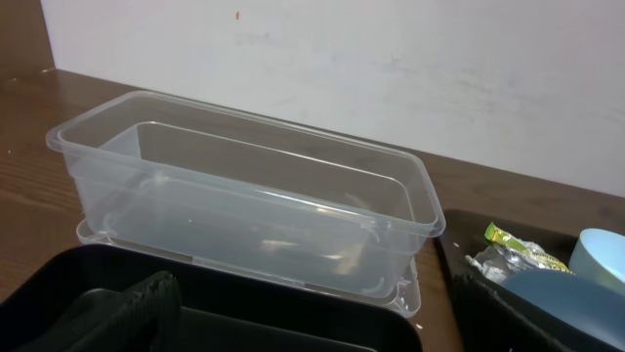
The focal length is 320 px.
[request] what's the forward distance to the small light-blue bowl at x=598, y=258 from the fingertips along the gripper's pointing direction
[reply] about 19.5 centimeters
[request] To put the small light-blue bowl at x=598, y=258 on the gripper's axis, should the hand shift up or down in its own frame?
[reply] down
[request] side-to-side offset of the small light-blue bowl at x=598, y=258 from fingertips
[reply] right 30.5 centimeters
